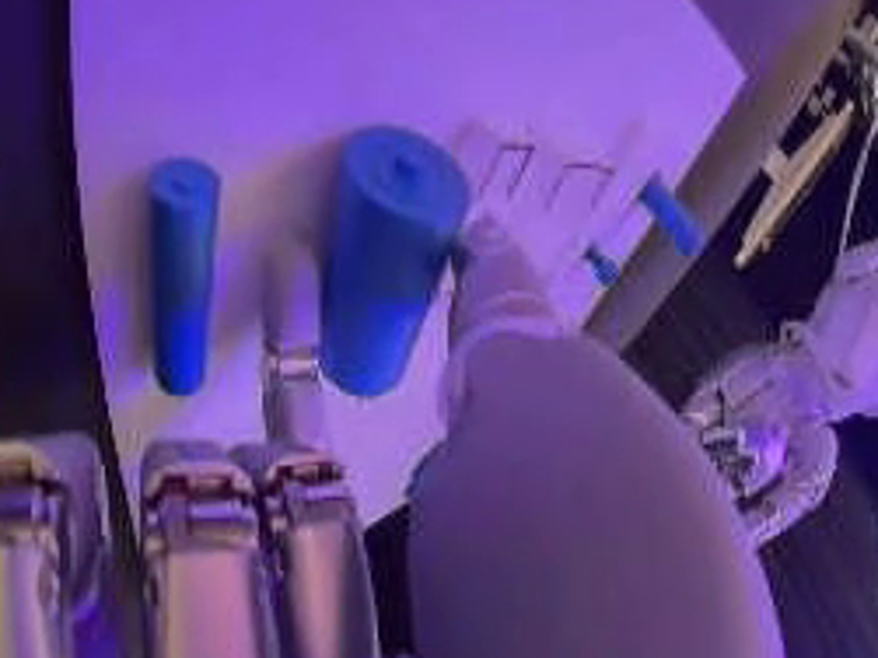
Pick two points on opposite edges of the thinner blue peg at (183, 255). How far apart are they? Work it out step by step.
Actual span: about 4.6 cm
Endpoints: (183, 159), (183, 393)
Span in the image = 393 - 159 = 234 px
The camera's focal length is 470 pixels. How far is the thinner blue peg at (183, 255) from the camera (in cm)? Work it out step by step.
Depth = focal length * actual span / span in the image = 470 * 4.6 / 234 = 9.2 cm
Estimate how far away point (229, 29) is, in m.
0.078
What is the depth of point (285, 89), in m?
0.094
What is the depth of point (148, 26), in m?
0.068
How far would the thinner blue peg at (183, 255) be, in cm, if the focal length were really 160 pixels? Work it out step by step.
Depth = focal length * actual span / span in the image = 160 * 4.6 / 234 = 3.1 cm
